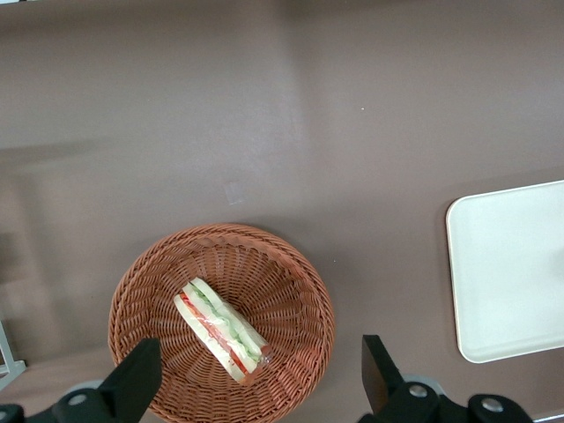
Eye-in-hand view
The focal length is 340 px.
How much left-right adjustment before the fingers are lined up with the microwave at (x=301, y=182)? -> no microwave in view
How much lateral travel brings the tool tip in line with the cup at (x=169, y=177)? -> not in frame
